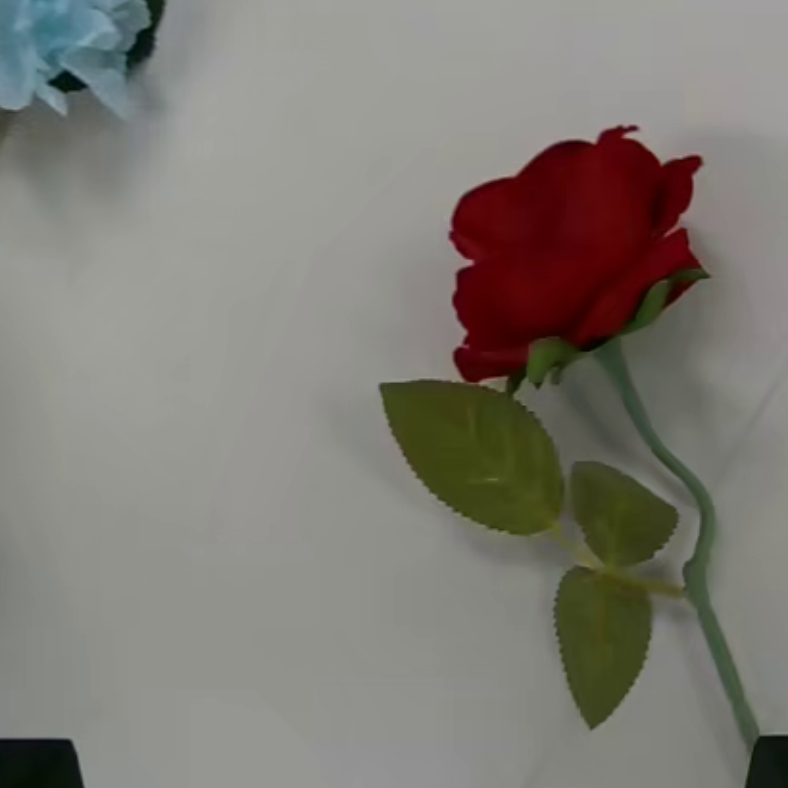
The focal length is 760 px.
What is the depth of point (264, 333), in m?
0.339
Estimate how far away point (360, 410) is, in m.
0.311
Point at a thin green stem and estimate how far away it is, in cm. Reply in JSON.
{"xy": [694, 571], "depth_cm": 24.2}
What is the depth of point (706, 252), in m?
0.259
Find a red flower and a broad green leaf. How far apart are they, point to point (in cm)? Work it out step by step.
Red flower: pixel (577, 243), depth: about 21.0 cm
Broad green leaf: pixel (615, 517), depth: about 22.7 cm
Difference in the image plane: about 8.1 cm
Depth difference = 22.7 - 21.0 = 1.7 cm
Total distance = sqrt(difference in the image plane^2 + depth difference^2) = sqrt(8.1^2 + 1.7^2) = 8.3 cm
